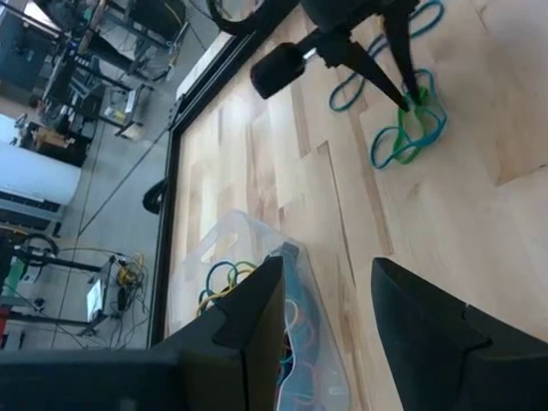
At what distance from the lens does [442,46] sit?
317 mm

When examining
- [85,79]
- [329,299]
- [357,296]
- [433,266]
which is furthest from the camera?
[85,79]

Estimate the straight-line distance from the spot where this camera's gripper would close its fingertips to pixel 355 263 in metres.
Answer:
0.220

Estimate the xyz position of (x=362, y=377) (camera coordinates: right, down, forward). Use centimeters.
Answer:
(6.8, 13.3, 27.9)

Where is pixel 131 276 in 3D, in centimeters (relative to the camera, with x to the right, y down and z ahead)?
(-116.2, 58.7, 309.5)

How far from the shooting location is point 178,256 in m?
0.608

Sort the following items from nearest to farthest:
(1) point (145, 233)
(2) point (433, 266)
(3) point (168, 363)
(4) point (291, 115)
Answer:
(3) point (168, 363), (2) point (433, 266), (4) point (291, 115), (1) point (145, 233)

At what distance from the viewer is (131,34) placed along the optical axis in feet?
13.419

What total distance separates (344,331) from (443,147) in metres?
0.171

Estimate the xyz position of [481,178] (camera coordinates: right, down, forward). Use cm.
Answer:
(14.7, -1.9, 25.4)

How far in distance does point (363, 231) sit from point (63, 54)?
4.121m

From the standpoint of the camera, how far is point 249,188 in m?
0.499

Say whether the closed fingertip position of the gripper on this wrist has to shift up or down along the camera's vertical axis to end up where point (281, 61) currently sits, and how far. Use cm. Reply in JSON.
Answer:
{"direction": "up", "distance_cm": 13.0}

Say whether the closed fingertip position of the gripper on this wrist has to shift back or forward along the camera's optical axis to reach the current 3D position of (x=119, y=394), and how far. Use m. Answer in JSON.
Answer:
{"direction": "back", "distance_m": 0.072}

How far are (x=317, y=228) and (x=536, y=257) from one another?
0.195 meters

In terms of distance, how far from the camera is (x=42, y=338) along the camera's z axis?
3863 mm

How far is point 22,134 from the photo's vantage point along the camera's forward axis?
4636 millimetres

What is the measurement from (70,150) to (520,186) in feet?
19.153

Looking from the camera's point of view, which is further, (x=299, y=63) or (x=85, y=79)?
(x=85, y=79)

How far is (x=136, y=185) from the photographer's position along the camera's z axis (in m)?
3.775

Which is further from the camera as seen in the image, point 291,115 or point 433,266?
point 291,115

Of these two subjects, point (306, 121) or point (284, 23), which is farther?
point (284, 23)

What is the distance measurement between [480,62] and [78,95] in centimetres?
473.3

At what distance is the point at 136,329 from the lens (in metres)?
2.746

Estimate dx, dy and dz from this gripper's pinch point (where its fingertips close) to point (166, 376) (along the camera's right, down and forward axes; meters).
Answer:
(-0.027, -0.004, -0.073)

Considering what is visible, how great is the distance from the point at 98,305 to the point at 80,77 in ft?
8.271

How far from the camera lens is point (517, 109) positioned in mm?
248
